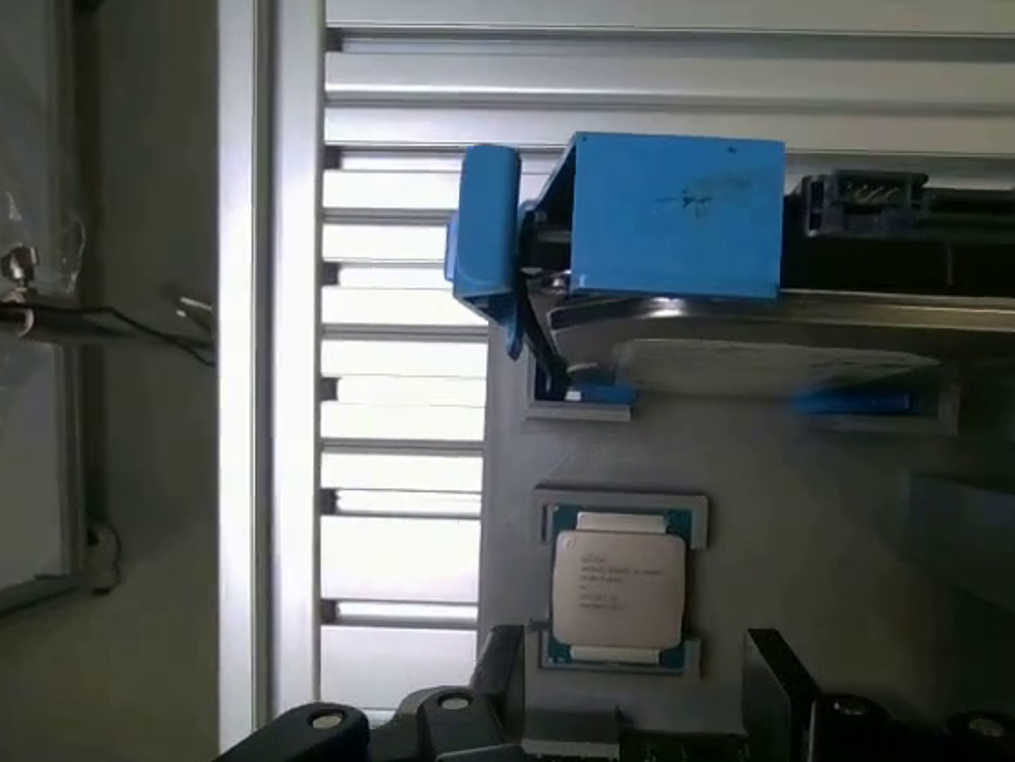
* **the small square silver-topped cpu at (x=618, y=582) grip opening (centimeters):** 4.2
